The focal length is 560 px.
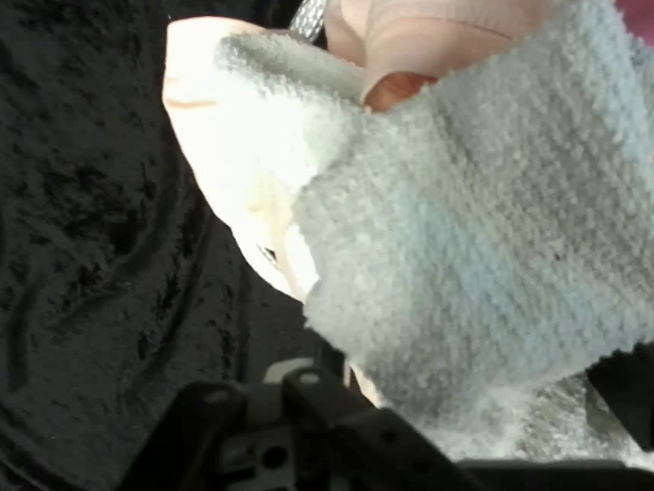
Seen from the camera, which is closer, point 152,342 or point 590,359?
point 590,359

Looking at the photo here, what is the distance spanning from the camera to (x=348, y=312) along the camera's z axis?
0.421 ft

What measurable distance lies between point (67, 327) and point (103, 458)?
0.425 ft

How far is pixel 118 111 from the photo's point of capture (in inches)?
12.13

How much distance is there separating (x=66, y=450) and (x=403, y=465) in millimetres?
452

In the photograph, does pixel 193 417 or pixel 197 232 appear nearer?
pixel 193 417

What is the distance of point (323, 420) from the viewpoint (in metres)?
0.103

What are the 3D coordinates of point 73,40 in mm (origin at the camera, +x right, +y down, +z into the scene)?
(-126, -103, 295)

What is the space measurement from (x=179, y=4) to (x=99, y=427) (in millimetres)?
320

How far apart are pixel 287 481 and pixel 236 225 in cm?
21.4

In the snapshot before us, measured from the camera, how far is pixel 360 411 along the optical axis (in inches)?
4.02

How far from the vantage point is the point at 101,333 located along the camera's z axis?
0.390 m

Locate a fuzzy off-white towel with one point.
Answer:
(488, 232)

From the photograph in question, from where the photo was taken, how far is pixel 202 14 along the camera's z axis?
275mm

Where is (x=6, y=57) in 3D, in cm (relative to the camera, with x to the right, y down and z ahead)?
(-16.5, -9.7, 30.7)

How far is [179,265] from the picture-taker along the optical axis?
1.148 feet

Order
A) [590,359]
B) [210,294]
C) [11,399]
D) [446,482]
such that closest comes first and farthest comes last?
[446,482] → [590,359] → [210,294] → [11,399]

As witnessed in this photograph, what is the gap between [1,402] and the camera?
44.5cm
